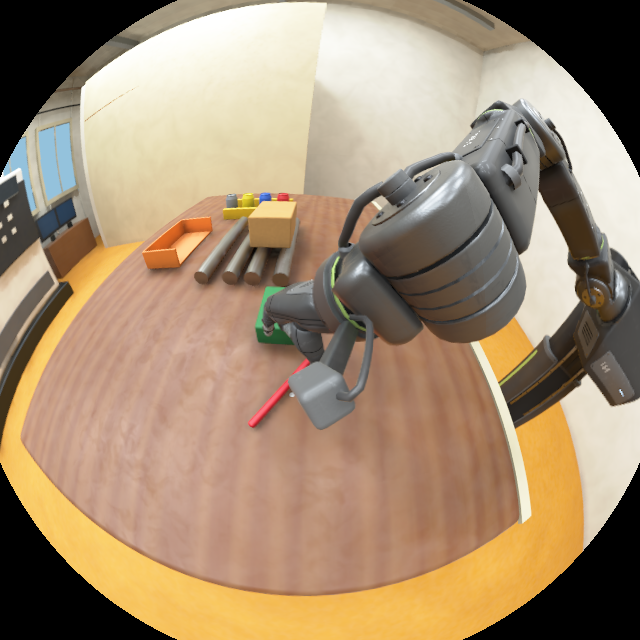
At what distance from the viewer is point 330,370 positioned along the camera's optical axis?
0.253ft

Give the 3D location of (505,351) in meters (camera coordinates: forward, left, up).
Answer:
(1.529, -1.864, -0.317)

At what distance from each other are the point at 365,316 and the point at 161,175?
3330 mm

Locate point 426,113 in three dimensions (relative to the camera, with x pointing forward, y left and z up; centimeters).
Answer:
(198.5, -178.9, 346.8)

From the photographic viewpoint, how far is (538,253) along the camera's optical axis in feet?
4.895

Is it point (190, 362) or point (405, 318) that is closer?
point (405, 318)

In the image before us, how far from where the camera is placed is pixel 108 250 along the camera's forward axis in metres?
2.262

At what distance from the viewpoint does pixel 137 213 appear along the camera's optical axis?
6.804 ft

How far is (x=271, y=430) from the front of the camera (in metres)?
0.234

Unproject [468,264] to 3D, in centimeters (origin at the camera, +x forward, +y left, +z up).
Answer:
(5.8, -5.1, 1.9)

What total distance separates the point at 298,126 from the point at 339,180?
62.42 inches

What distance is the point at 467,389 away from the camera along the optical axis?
29.4cm

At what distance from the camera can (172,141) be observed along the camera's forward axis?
148.0 cm

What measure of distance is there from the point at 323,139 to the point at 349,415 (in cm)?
379.2

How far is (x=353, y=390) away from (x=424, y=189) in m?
0.074

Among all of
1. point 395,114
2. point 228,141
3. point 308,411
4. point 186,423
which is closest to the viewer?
point 308,411

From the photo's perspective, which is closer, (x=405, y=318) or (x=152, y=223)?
(x=405, y=318)

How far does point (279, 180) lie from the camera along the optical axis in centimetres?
209.5

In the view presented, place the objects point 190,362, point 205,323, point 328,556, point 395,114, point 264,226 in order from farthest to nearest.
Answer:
point 395,114 → point 264,226 → point 205,323 → point 190,362 → point 328,556

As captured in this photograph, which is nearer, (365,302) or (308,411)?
(308,411)

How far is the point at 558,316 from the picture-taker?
125.4cm

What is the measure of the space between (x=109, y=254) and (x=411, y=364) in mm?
4291

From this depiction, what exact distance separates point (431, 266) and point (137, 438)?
0.365m
